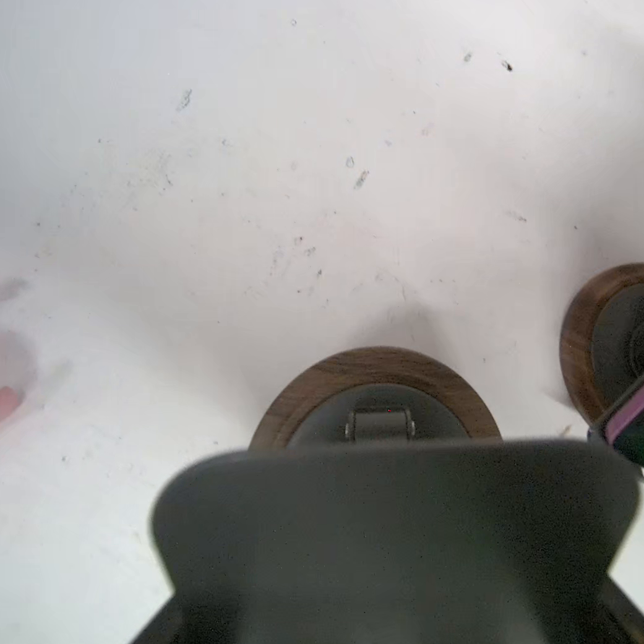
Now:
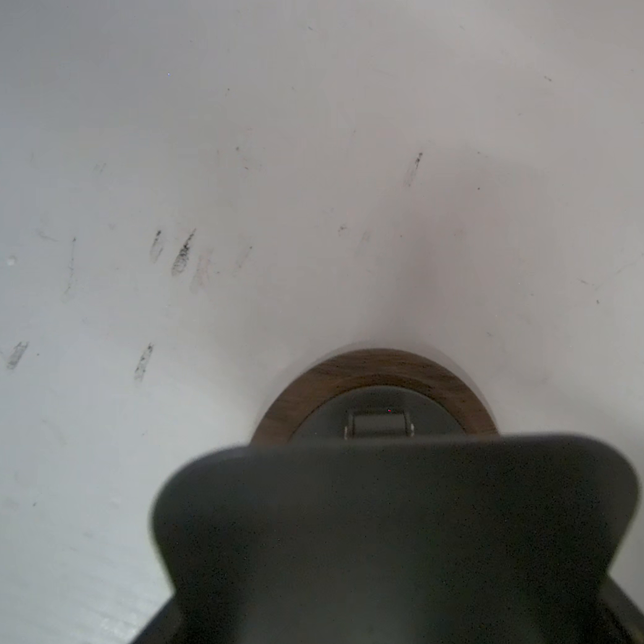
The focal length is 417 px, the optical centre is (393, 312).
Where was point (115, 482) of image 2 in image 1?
[368, 40]
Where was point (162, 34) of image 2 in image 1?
out of view
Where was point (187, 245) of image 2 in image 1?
out of view
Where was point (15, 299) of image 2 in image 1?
out of view
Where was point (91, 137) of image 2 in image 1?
out of view
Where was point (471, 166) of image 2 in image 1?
out of view
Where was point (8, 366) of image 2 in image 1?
out of view
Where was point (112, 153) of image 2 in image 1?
out of view
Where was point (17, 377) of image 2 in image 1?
out of view
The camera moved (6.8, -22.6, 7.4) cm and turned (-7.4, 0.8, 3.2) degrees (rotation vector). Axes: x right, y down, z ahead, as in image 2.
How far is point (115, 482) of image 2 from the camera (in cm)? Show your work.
In image 1: (368, 40)
Lens distortion: small, but non-square pixels can throw off triangulation
Estimated depth ≈ 14.0 cm
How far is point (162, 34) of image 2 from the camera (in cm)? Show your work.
In image 1: out of view, so can't triangulate
Estimated depth ≈ 15.2 cm
